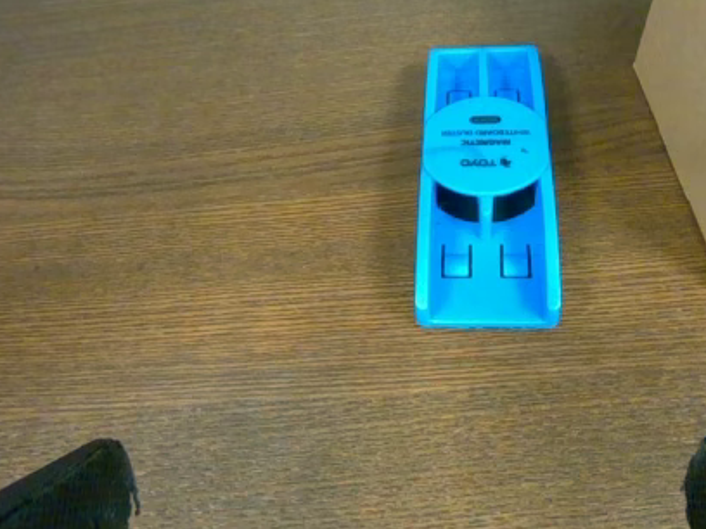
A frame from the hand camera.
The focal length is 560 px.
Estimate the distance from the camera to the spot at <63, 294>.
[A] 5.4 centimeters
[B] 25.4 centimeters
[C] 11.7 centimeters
[B] 25.4 centimeters
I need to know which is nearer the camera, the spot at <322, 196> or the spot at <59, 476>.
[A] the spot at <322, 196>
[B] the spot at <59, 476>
[B] the spot at <59, 476>
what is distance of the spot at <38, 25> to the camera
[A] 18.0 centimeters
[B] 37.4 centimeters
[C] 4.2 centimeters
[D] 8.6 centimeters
[B] 37.4 centimeters
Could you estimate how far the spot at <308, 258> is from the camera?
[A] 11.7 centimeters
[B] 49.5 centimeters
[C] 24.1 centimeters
[C] 24.1 centimeters
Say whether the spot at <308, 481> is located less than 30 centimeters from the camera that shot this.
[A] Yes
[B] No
[A] Yes
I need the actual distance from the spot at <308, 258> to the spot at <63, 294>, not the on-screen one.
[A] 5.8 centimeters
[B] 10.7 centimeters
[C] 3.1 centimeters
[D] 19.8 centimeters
[B] 10.7 centimeters
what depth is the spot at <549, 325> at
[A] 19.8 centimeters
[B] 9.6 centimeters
[A] 19.8 centimeters
